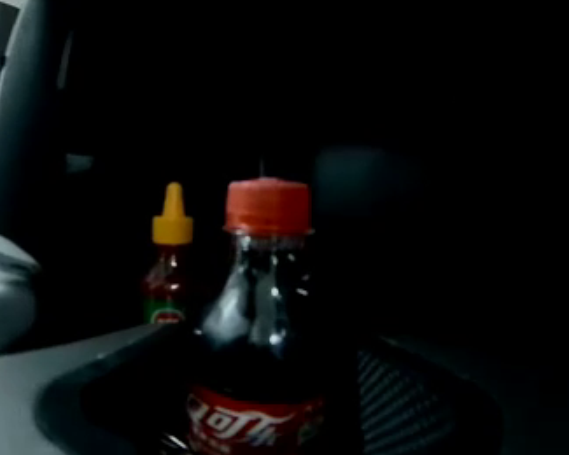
The spot at [30, 259] appears at a camera distance of 7.3 cm.
The estimated depth of the cola bottle at [254, 361] from the camera is 7.3 cm.
The spot at [298, 408] is at a depth of 7.6 cm.
In camera coordinates, the spot at [235, 329] has a depth of 7.4 cm.
The camera is separated from the spot at [224, 312] by 7.8 cm.
